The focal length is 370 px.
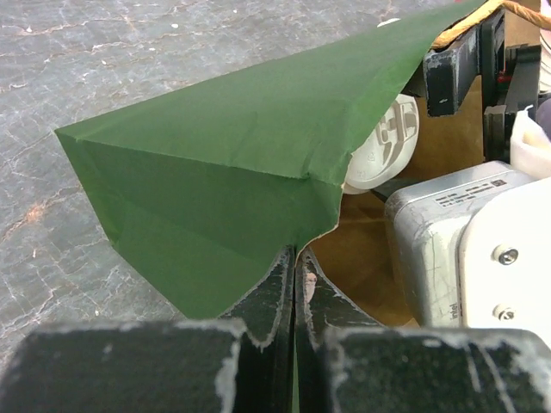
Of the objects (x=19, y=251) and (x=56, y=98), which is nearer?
(x=19, y=251)

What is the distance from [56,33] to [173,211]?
0.350 m

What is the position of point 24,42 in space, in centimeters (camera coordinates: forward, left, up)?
(40.8, 26.4, 17.3)

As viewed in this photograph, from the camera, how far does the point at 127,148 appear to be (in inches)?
8.32

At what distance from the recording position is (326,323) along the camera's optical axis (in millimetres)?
76

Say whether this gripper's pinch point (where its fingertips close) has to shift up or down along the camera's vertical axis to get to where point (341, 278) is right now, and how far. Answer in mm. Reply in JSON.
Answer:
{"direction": "down", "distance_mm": 34}

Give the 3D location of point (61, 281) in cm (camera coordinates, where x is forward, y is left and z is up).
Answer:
(31.6, 17.5, -6.2)

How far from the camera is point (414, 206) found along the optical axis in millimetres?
101

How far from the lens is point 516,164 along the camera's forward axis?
107 mm

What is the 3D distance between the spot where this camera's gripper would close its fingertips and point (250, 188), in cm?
3.2

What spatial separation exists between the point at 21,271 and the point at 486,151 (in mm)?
342

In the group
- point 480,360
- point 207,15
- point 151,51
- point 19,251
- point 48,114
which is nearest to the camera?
point 480,360

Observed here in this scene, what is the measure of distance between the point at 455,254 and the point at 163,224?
0.167 metres

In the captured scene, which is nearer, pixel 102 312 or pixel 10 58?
pixel 102 312

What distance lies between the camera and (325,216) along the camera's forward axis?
0.119 metres

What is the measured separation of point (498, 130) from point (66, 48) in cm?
44.9

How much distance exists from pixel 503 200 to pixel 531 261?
0.061 ft

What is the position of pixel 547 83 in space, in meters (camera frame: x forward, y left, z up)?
(0.512, -0.396, 0.180)

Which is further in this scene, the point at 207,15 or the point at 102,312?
the point at 207,15

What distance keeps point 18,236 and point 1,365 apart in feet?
0.330

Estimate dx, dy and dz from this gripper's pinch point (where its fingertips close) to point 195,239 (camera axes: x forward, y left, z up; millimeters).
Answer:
(46, 49, 2)

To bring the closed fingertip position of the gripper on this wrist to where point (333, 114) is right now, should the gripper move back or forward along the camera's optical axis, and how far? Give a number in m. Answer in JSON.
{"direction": "back", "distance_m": 0.019}

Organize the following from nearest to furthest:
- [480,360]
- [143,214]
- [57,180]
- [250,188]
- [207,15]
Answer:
[480,360] < [250,188] < [143,214] < [57,180] < [207,15]

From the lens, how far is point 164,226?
8.62 inches

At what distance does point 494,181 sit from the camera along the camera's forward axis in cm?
10.0

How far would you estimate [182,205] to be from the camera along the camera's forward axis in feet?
0.627

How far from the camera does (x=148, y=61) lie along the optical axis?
1.465 feet
